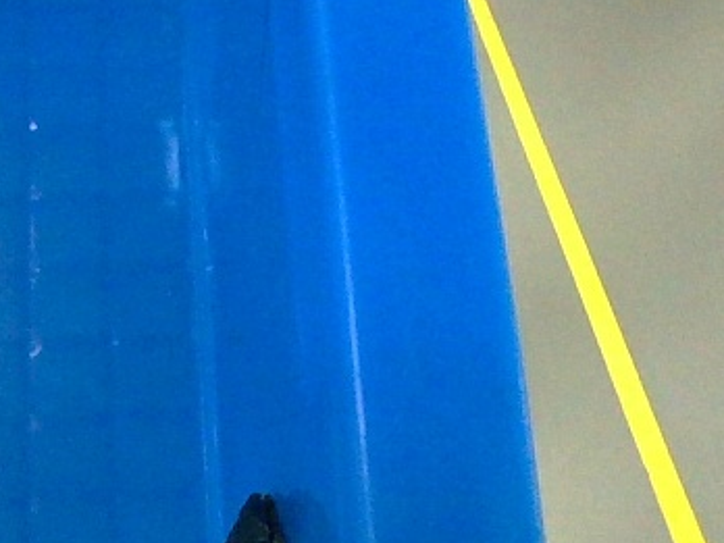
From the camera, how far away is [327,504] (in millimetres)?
71

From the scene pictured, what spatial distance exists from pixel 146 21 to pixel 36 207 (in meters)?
0.065

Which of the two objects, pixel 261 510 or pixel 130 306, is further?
pixel 130 306

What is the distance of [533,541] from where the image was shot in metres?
0.066

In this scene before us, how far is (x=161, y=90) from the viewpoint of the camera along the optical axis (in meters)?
0.240

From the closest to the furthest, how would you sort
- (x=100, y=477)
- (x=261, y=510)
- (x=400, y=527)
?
1. (x=400, y=527)
2. (x=261, y=510)
3. (x=100, y=477)

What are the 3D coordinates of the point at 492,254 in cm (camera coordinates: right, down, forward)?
(1.1, -0.1, 7.0)

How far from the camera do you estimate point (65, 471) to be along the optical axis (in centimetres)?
20.3

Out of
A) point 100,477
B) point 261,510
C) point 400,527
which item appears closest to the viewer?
point 400,527

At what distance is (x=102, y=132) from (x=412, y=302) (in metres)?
0.188

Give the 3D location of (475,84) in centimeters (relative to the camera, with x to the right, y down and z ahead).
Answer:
(1.0, -1.7, 7.6)

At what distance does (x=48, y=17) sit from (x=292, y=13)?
0.185 metres

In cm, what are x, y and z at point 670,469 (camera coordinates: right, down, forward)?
(47.0, 30.3, 129.1)

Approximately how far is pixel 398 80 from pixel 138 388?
0.158m

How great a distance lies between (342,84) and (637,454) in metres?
1.330

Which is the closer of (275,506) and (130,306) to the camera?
(275,506)

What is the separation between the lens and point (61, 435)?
0.675 ft

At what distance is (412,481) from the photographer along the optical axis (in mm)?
65

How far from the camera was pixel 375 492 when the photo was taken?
0.212 ft

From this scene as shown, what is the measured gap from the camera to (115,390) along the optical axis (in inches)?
8.34

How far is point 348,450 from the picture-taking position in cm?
6.7

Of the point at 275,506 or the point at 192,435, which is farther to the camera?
the point at 192,435
